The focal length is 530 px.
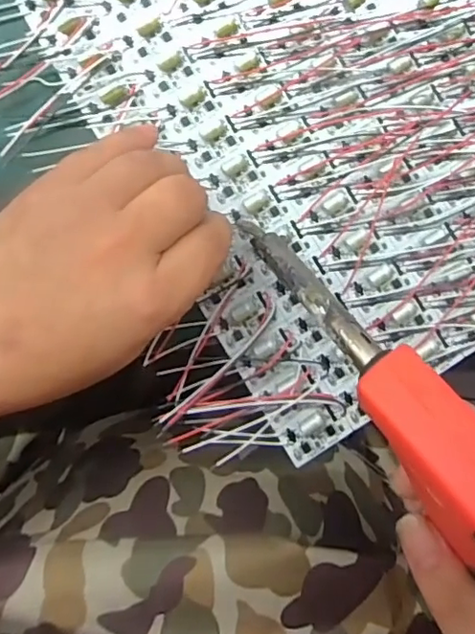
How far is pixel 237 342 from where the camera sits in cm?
29.7

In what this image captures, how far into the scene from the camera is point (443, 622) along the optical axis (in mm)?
240

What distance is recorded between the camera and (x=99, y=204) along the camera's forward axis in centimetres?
21.4

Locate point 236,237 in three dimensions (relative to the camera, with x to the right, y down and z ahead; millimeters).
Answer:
(0, -46, 286)

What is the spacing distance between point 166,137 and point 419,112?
0.139 metres

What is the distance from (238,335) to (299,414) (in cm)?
5.2

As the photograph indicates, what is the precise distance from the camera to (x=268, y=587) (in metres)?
0.295

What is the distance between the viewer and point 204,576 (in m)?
0.296

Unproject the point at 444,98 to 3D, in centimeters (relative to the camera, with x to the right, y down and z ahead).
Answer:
(11.2, -11.9, 25.7)

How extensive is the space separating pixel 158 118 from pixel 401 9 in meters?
0.147

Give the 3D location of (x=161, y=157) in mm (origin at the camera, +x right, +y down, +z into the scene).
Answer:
(-34, -73, 234)

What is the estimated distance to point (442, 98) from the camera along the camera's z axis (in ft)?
0.842

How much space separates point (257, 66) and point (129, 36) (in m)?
0.072

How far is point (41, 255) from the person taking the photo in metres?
0.210

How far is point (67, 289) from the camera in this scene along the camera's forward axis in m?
0.210

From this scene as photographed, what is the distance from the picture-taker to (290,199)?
279 millimetres
